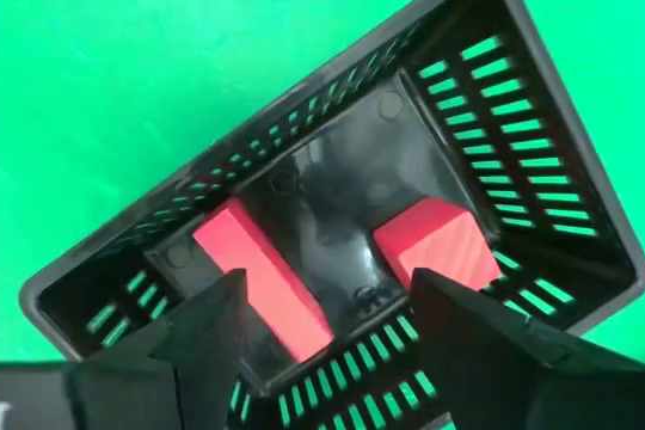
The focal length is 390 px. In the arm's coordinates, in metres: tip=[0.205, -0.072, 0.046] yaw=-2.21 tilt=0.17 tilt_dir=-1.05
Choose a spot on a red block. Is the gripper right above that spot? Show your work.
Red block: pixel (231, 238)
Where the gripper would land: (310, 237)
Offset right in the image ≈ -0.030 m
Offset up in the image ≈ 0.008 m
Image right, in the arm's axes = (cos(yaw), sin(yaw)) = (cos(-2.21), sin(-2.21)) = (-0.597, -0.803)
Image up, in the arm's axes = (-sin(yaw), cos(yaw)) = (0.803, -0.597)
Move = offset right × image right + offset up × image up = -0.030 × (-0.597, -0.803) + 0.008 × (0.803, -0.597) = (0.024, 0.019) m
Goal = tip + move = (0.205, -0.072) + (0.024, 0.019) = (0.229, -0.053) m
Length of the move = √(0.024² + 0.019²) = 0.031 m
Lined up (within 0.02 m)? 0.031 ≥ 0.02, so no
